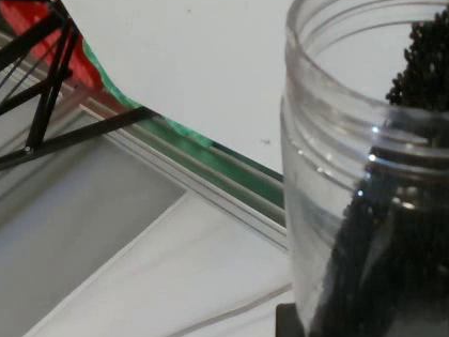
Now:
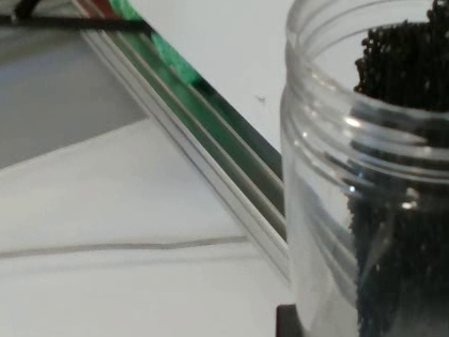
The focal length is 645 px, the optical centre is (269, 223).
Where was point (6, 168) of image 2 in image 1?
[76, 287]
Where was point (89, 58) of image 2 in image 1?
[117, 156]
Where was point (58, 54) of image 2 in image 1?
[89, 163]
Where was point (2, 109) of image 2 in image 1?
[57, 234]
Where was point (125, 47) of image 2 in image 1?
[143, 135]
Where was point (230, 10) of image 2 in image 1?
[206, 71]
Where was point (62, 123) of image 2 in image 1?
[112, 226]
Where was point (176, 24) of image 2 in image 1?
[170, 100]
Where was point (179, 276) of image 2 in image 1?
[262, 335]
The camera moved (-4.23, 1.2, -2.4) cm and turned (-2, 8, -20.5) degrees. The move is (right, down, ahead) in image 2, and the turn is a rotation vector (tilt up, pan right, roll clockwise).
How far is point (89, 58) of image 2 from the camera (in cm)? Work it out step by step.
In image 1: (117, 156)
Lens distortion: small
Corrected for the turn = (117, 156) rotated by (2, -8, 20.5) degrees = (58, 63)
Shift in x = 58 − 89 = -31 px
Pixels from centre = 58 − 269 = -211 px
Depth = (focal length × move right − pixels from centre × move ahead) ÷ shift = (645 × (-4.23) − (-211) × (-2.4)) ÷ (-31) = (-2728.35 − 506.4) ÷ (-31) = -3234.75 ÷ (-31) = 104.3 cm
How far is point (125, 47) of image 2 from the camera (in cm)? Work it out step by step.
In image 1: (143, 135)
Lens distortion: small
Corrected for the turn = (143, 135) rotated by (2, -8, 20.5) degrees = (92, 52)
Shift in x = 92 − 125 = -33 px
Pixels from centre = 92 − 269 = -177 px
Depth = (focal length × move right − pixels from centre × move ahead) ÷ shift = (645 × (-4.23) − (-177) × (-2.4)) ÷ (-33) = (-2728.35 − 424.8) ÷ (-33) = -3153.15 ÷ (-33) = 95.5 cm
